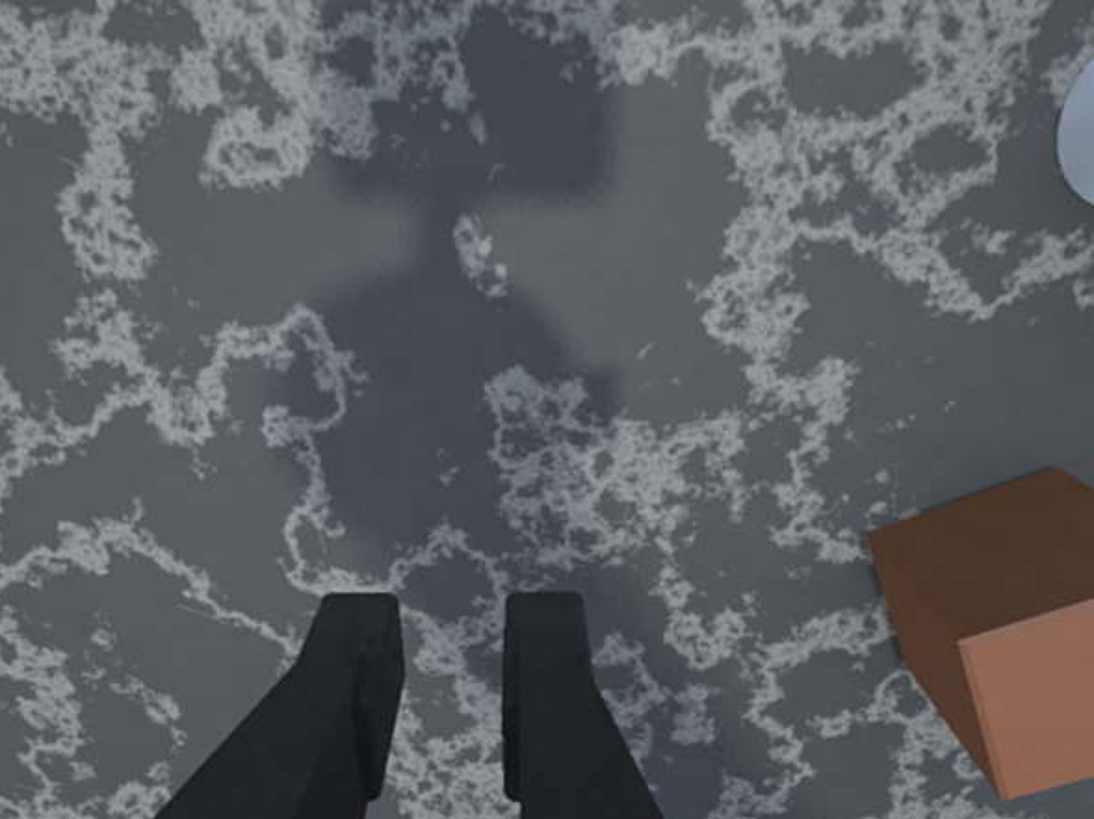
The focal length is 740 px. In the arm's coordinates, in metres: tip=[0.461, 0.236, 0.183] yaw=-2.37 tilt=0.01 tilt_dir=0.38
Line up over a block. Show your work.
Block: at (1002, 624)
Where the gripper would land: (490, 393)
Gap right in the image ≈ 0.117 m
Gap up in the image ≈ -0.039 m
Image right, in the arm's axes = (cos(yaw), sin(yaw)) = (cos(-2.37), sin(-2.37)) = (-0.717, -0.697)
Image up, in the arm's axes = (-sin(yaw), cos(yaw)) = (0.697, -0.717)
Move = gap right * image right + gap up * image up = 0.117 * (-0.717, -0.697) + (-0.039) * (0.697, -0.717) = (-0.111, -0.054) m
Target = tip + move = (0.461, 0.236) + (-0.111, -0.054) = (0.350, 0.182) m
Distance to move = sqrt((-0.111)^2 + (-0.054)^2) = 0.123 m
Lined up before the move (within 0.02 m)? 0.123 >= 0.02, so no
